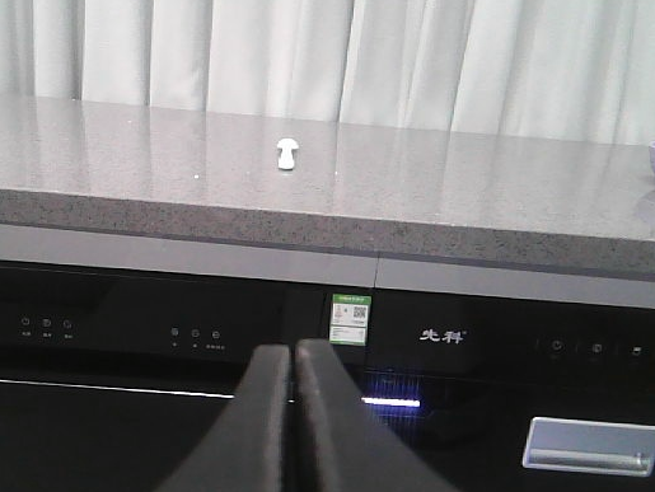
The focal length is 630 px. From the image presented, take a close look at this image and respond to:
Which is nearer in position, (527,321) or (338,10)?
(527,321)

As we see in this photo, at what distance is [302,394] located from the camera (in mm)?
104

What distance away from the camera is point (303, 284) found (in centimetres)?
73.4

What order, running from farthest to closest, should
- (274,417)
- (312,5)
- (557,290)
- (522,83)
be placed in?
(522,83)
(312,5)
(557,290)
(274,417)

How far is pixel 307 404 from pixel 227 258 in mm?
626

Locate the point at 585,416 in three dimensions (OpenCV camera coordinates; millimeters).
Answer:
(313, 207, 809)

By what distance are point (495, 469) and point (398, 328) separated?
237 millimetres

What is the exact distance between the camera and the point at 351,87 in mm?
1260

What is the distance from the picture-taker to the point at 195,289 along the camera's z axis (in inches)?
28.76

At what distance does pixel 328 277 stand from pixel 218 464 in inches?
25.69

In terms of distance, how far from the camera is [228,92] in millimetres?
1263

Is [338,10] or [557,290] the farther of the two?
[338,10]

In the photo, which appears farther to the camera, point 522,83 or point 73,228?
point 522,83

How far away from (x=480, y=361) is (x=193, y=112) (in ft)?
2.47

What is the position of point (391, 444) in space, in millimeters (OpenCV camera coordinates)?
(8, 26, 85)

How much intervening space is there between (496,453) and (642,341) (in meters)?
0.22

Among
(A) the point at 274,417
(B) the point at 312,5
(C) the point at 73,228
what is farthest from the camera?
(B) the point at 312,5

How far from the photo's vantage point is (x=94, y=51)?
122.6cm

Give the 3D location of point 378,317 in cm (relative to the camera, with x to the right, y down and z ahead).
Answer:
(5.9, 8.4, 75.3)

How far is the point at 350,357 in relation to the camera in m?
0.77

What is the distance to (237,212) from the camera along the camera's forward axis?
687 mm

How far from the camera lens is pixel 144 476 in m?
0.81

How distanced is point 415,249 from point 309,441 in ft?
2.03
